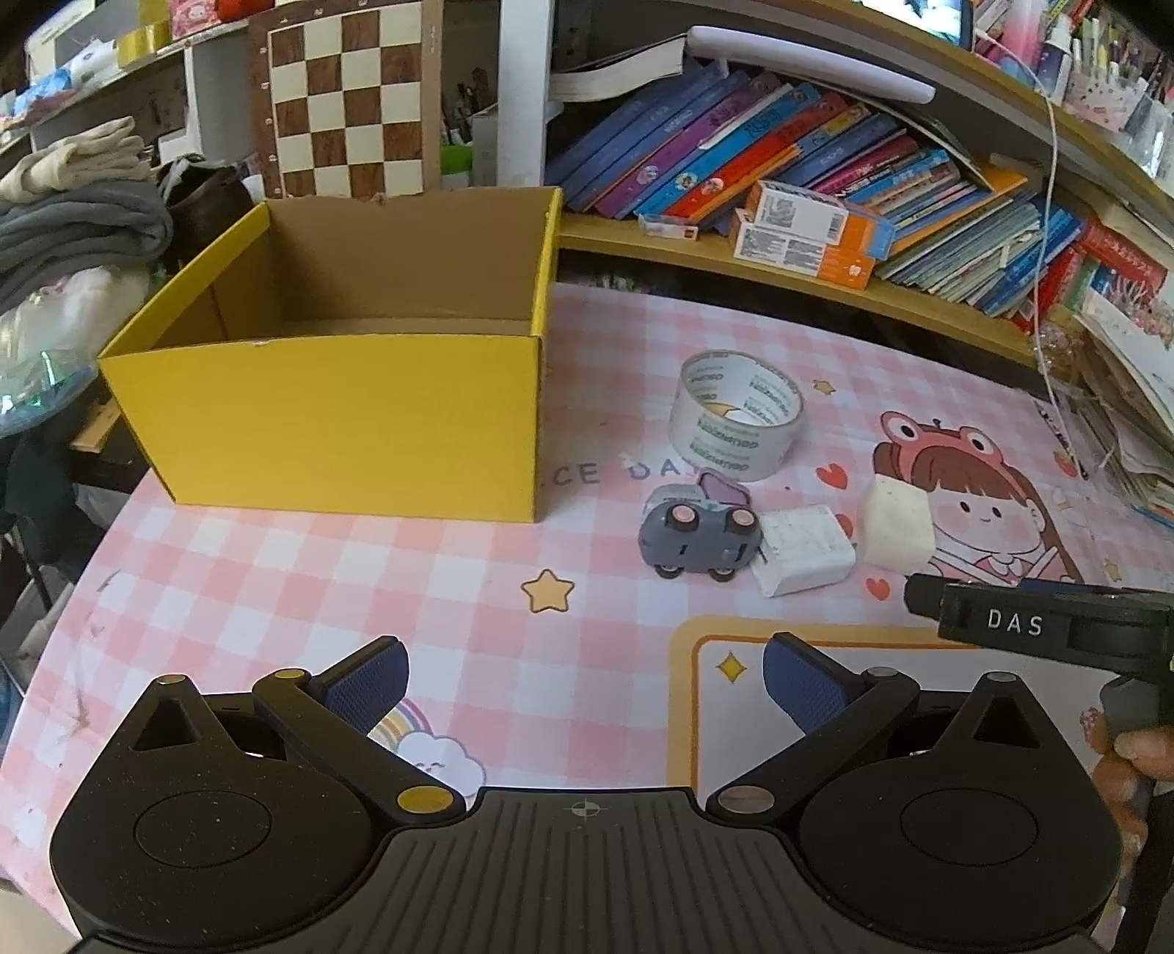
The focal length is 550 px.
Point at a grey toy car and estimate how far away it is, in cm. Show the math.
Position in the image: (695, 528)
Endpoints: (642, 522), (760, 529)
Size in pixels = √((760 - 642)² + (529 - 522)²) = 118 px
Physical size ≈ 5.8 cm
Distance = focal length × physical size / size in pixels = 550 × 5.8 / 118 = 27.0 cm
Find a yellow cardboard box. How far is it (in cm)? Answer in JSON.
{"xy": [344, 356], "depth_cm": 21.0}
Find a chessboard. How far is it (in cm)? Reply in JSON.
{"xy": [344, 74], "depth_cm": 26.9}
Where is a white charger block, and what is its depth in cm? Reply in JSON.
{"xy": [805, 551], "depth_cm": 26.9}
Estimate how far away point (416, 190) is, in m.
0.344
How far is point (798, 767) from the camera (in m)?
0.063
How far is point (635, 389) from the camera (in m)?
0.388
